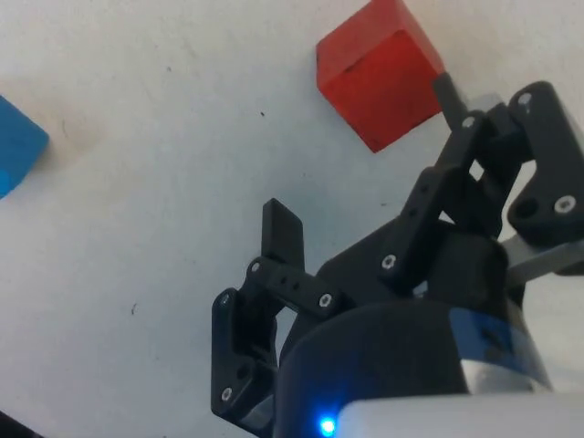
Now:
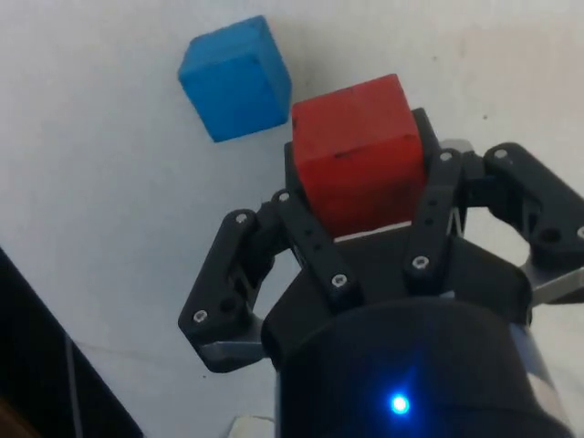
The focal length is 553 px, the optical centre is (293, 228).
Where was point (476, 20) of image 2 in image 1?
[182, 17]
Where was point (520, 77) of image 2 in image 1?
[269, 61]
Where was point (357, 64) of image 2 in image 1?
[97, 99]
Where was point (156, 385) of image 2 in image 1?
out of view
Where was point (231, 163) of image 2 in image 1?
[48, 230]
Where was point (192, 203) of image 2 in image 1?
[39, 277]
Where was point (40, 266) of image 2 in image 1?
out of view
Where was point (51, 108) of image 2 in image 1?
out of view
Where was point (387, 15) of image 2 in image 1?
[92, 42]
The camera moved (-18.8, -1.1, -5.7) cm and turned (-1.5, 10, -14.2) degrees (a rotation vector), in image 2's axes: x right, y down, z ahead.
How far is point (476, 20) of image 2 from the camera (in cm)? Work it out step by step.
Match in image 1: (182, 17)
Lens distortion: small
Without the rotation = (182, 17) rotated by (1.5, -10, 14.2) degrees = (138, -44)
Parallax in x = 138 - 476 = -338 px
Pixels from centre = 138 - 293 = -155 px
Depth = (focal length · move right - pixels from centre · move ahead) / parallax = (553 · (-18.8) - (-155) · (-5.7)) / (-338) = (-10396.4 - 883.5) / (-338) = -11279.9 / (-338) = 33.4 cm
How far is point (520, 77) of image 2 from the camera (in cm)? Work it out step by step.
Match in image 1: (269, 61)
Lens distortion: small
Without the rotation = (269, 61) rotated by (1.5, -10, 14.2) degrees = (216, 29)
Parallax in x = 216 - 520 = -304 px
Pixels from centre = 216 - 293 = -77 px
Depth = (focal length · move right - pixels from centre · move ahead) / parallax = (553 · (-18.8) - (-77) · (-5.7)) / (-304) = (-10396.4 - 438.9) / (-304) = -10835.3 / (-304) = 35.6 cm
